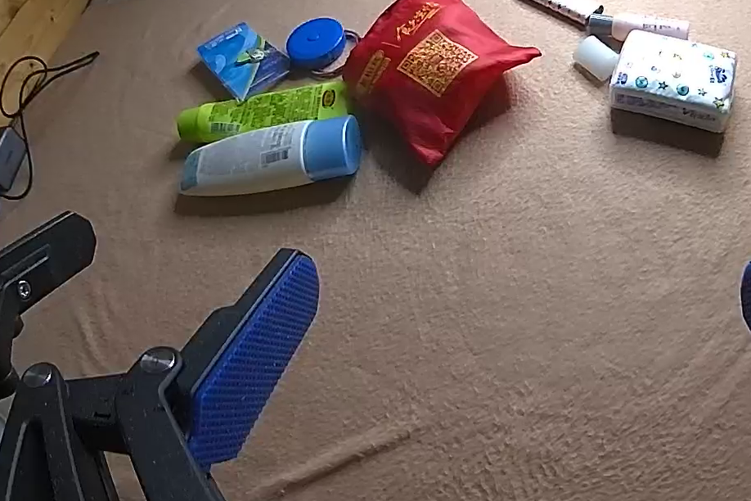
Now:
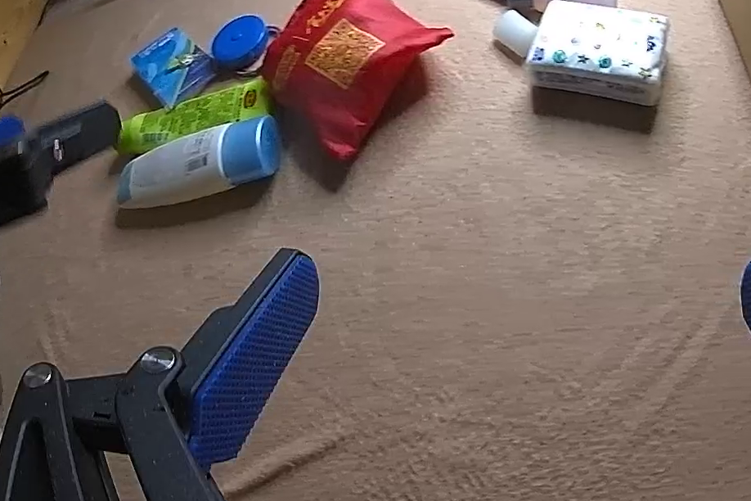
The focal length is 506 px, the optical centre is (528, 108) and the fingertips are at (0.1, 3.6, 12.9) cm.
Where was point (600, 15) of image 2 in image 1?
[676, 47]
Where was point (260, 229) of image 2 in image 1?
[337, 225]
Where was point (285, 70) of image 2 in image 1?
[373, 74]
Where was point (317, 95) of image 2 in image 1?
[408, 100]
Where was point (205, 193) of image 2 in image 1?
[280, 186]
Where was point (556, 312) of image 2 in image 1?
[632, 314]
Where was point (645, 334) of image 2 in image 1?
[711, 337]
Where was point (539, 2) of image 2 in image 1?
[618, 31]
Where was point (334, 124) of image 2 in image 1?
[424, 129]
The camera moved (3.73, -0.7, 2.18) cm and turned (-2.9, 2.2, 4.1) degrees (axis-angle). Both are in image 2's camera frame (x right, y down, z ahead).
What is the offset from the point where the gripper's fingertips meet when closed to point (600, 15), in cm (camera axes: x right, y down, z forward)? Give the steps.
Match in image 1: (676, 47)
Lens distortion: too large to triangulate
Estimated depth ≈ 29.3 cm
Right of the camera = (x − centre x) × depth / focal length = (600 − 528) × 29.3 / 506 = 4.2 cm
Down from the camera = (y − centre y) × depth / focal length = (15 − 108) × 29.3 / 506 = -5.4 cm
From the fingertips = (right, down, depth) − fingertips = (4.2, -5.4, 29.3) − (0.1, 3.6, 12.9) = (4.1, -9.0, 16.4) cm
Would the fingertips close on that exact spot? no
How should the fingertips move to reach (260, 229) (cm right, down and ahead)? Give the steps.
Match in image 1: (337, 225)
Lens distortion: too large to triangulate
Estimated depth ≈ 26.6 cm
Right of the camera ≈ -16.0 cm
Down from the camera ≈ 7.2 cm
From the fingertips = (right, down, depth) − fingertips = (-16.0, 7.2, 26.6) − (0.1, 3.6, 12.9) = (-16.1, 3.6, 13.7) cm
Would the fingertips close on that exact spot? no
